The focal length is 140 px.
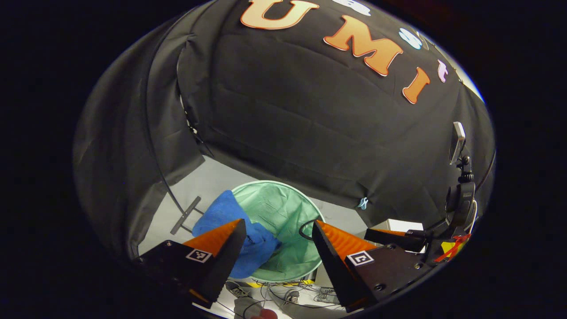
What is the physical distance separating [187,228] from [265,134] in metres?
0.623

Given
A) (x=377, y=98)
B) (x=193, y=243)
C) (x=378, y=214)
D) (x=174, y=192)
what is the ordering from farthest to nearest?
(x=378, y=214), (x=174, y=192), (x=377, y=98), (x=193, y=243)

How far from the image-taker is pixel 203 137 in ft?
2.251

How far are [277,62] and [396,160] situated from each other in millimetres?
757

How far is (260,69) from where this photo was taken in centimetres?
40.0

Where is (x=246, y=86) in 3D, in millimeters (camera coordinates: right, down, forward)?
(-140, -329, 457)

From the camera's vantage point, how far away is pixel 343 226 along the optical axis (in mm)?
841

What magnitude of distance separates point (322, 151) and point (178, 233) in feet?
2.645

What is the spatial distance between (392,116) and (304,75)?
404 mm

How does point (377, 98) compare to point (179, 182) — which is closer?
point (377, 98)

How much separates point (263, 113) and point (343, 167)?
0.492 m

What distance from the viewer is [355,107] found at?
450 millimetres

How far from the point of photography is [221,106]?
21.03 inches

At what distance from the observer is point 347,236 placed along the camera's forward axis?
106 millimetres

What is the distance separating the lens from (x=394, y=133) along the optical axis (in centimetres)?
48.0

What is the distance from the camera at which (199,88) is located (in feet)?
1.535

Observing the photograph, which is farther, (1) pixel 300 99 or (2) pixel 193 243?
(1) pixel 300 99

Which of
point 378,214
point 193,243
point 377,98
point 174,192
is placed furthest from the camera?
point 378,214

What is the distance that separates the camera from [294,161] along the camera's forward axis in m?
0.710

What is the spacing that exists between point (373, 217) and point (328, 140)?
0.973 meters

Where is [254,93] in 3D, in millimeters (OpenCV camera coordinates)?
(-108, -297, 478)

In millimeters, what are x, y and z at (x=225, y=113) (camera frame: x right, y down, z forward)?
(-255, -246, 560)

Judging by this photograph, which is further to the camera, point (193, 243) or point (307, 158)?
point (307, 158)
